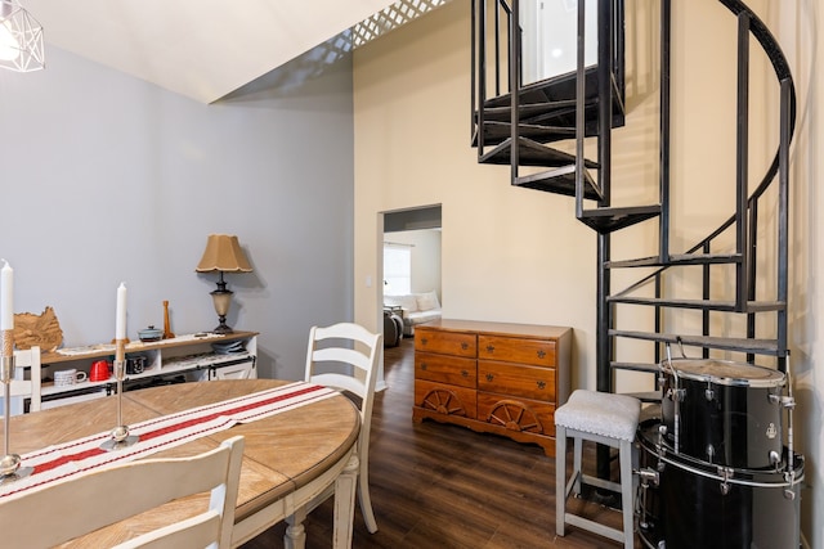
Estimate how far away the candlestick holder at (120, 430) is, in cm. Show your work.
Edge pixels: (124, 338), (108, 451)
Actual size ~ 34.2 cm
Size in pixels = sqrt((124 - 108)**2 + (451 - 338)**2) = 114 px
Focal length ~ 390 px
Distance from the camera = focal length * actual size / size in pixels = 390 * 34.2 / 114 = 117.0 cm
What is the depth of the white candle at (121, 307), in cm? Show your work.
Edge pixels: (121, 282), (120, 340)
Actual size ~ 17.3 cm
Size in pixels = sqrt((121 - 120)**2 + (340 - 282)**2) = 58 px
Distance from the camera = focal length * actual size / size in pixels = 390 * 17.3 / 58 = 116.3 cm
